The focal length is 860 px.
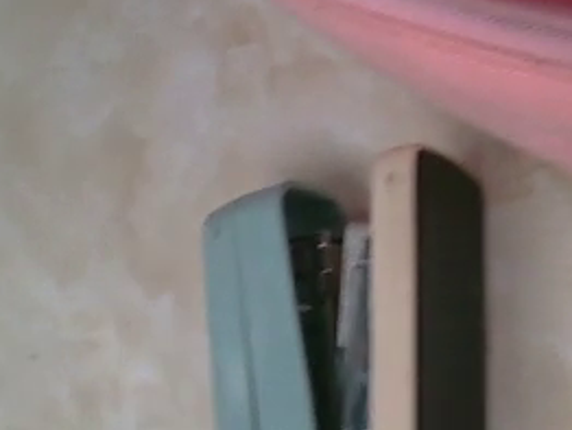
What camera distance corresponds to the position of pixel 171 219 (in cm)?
28.0

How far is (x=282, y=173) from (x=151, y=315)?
6.2 cm

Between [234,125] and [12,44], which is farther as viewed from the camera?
[12,44]

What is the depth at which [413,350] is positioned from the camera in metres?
0.191

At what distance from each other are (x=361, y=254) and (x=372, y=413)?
4.3cm

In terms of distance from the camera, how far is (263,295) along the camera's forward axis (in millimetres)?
221

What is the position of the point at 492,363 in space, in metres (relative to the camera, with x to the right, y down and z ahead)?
(0.053, 0.038, 0.216)

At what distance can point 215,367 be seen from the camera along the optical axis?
0.745 ft

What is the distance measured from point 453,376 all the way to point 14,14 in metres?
0.215

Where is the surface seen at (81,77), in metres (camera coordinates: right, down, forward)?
(-0.066, -0.044, 0.310)

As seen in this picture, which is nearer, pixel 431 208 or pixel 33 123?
pixel 431 208

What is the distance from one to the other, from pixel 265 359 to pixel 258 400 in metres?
0.011

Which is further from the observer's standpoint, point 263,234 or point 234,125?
point 234,125

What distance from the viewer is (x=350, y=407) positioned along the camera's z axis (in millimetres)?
207

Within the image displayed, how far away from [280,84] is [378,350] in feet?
0.335

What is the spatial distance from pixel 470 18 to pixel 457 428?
9.6 centimetres

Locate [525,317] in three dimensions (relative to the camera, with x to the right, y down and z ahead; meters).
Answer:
(0.061, 0.026, 0.214)

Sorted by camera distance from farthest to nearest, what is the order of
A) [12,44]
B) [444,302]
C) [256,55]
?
[12,44] > [256,55] > [444,302]

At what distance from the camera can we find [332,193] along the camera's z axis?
25.1cm

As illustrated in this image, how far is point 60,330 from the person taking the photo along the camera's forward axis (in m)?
0.297

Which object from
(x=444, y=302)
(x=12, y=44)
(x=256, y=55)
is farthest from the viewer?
(x=12, y=44)

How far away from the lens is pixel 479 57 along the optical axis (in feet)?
0.547

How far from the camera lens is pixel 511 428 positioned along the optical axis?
210 mm
